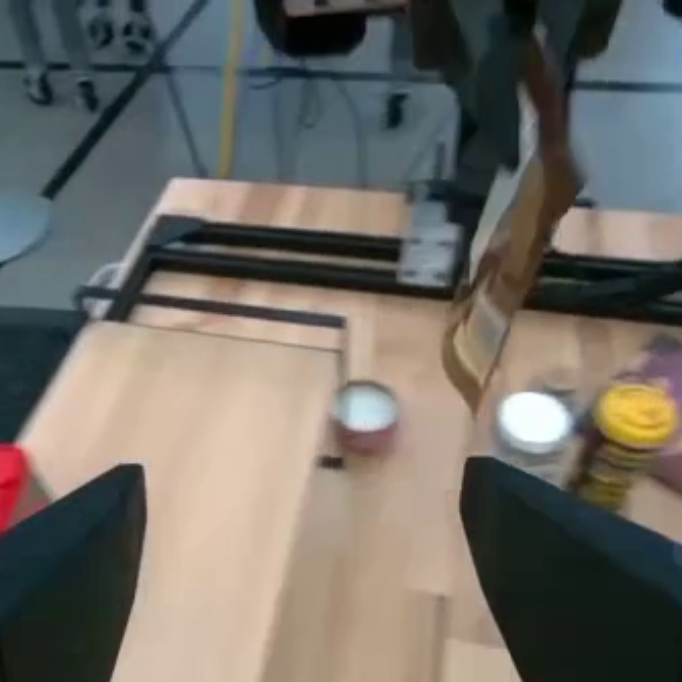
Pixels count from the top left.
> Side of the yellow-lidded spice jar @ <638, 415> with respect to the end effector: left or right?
right
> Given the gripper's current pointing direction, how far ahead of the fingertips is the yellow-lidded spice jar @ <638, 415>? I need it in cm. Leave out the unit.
32.1
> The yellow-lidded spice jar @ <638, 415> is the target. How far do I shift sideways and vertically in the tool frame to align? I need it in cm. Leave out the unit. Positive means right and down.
(25.4, 12.7)
